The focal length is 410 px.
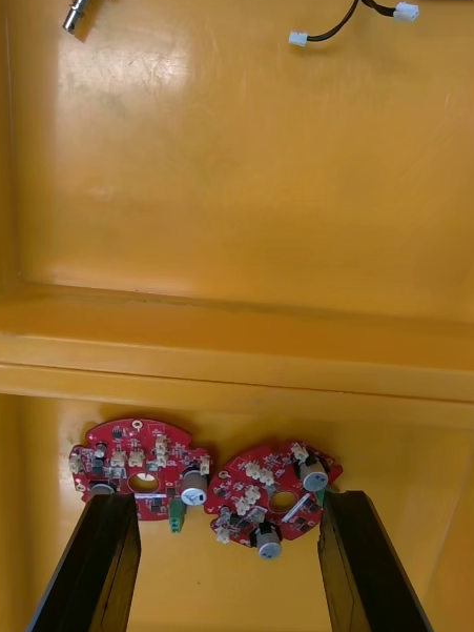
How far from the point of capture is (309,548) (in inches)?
11.84

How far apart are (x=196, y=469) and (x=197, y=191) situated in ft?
0.554

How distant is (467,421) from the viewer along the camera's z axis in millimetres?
198

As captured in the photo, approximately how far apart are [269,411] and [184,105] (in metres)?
0.159

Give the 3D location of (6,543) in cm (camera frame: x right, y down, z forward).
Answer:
(-15.2, 15.0, 26.9)

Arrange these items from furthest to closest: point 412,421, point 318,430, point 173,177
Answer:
1. point 318,430
2. point 173,177
3. point 412,421

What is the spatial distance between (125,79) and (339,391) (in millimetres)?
187

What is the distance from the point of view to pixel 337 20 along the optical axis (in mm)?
200

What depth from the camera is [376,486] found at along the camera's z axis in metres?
0.286

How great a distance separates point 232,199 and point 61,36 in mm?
115

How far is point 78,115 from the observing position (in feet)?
0.689

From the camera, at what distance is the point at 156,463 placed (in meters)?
0.259

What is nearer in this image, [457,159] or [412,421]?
[412,421]

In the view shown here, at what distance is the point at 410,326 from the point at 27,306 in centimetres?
21.1

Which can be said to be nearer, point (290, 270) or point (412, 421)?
point (412, 421)

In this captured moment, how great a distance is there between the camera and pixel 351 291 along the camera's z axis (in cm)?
24.3

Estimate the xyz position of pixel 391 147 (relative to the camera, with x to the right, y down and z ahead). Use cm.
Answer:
(8.3, -9.0, 21.9)

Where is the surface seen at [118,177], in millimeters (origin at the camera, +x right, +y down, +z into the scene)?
(-64, -75, 220)

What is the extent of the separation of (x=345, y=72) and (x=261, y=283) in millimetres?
118

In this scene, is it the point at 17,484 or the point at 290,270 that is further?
the point at 17,484

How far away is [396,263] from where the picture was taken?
239mm

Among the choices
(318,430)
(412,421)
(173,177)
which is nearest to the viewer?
(412,421)

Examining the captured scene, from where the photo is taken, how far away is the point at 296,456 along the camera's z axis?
25.8cm
